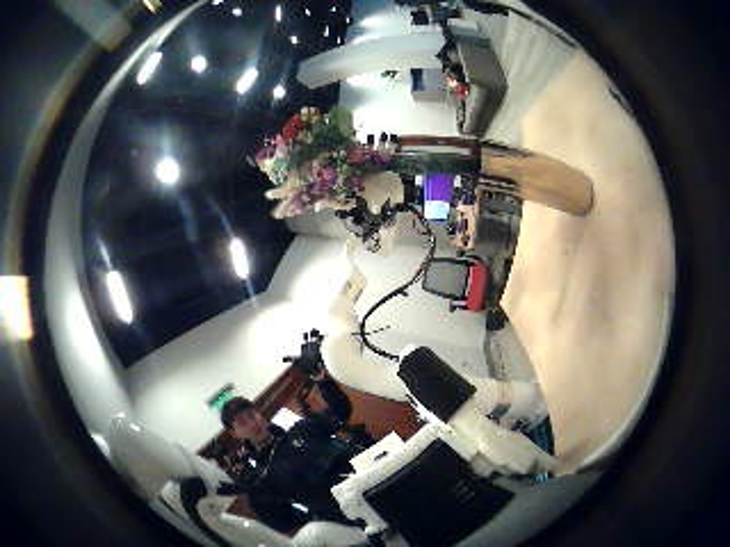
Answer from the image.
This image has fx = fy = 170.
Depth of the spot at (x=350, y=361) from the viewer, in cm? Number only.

40.0

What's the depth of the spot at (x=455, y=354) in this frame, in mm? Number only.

1845

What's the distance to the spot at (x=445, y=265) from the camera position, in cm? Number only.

193.0

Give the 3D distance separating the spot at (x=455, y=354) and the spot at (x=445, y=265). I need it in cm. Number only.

112.0

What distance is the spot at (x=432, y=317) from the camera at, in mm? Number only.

2197

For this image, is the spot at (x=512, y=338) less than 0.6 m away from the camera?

No.

